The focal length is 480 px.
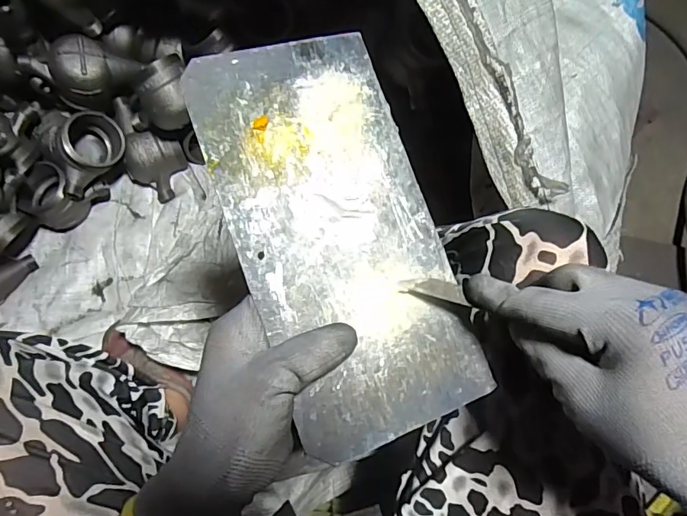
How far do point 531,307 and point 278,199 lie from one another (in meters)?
0.14

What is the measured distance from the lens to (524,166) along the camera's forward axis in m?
0.46

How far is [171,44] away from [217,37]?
3.38 inches

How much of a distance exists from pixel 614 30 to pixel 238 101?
509 mm

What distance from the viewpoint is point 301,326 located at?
258mm

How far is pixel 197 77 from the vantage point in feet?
0.88

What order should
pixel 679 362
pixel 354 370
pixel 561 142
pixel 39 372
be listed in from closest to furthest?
pixel 679 362 → pixel 354 370 → pixel 39 372 → pixel 561 142

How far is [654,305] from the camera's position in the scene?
0.645 ft

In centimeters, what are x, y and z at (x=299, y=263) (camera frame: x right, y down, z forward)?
(-2.4, 0.3, 26.6)

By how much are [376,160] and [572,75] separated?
38.2 cm

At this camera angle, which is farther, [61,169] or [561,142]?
[61,169]

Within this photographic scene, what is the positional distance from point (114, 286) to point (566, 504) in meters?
0.67

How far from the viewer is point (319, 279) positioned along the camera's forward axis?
0.27 metres

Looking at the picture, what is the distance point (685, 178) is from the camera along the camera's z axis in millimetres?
903

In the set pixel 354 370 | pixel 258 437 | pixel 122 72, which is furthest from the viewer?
pixel 122 72

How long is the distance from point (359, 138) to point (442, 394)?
159mm

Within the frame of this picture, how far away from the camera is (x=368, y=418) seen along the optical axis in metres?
0.26

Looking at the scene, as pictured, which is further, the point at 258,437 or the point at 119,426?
the point at 119,426

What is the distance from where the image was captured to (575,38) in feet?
1.83

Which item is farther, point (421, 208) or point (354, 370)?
point (421, 208)

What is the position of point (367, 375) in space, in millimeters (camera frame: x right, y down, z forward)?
(13, 65, 264)

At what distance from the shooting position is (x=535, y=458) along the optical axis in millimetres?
314

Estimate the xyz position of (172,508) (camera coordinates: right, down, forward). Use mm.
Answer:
(-81, 119, 227)
